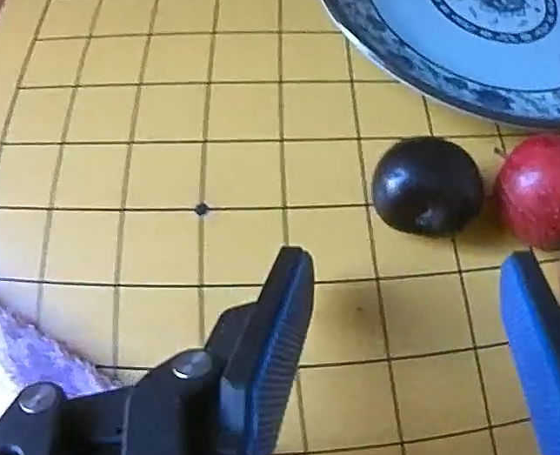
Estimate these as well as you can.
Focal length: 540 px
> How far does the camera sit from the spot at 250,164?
Its depth is about 15.6 centimetres.
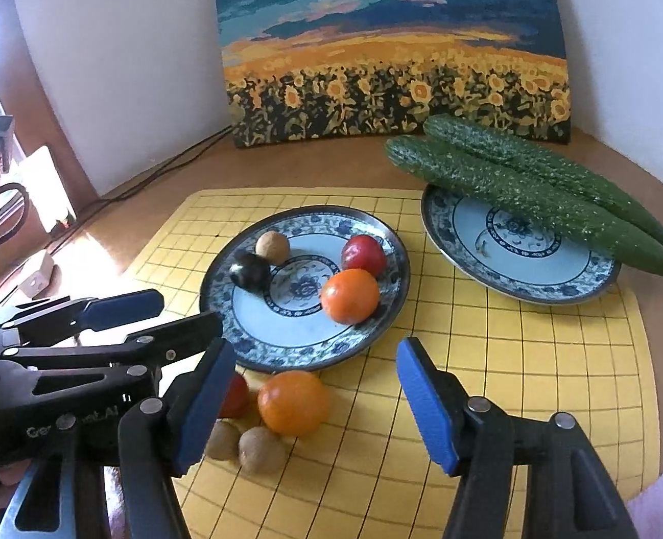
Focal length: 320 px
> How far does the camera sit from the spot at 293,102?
Its depth is about 38.4 centimetres.
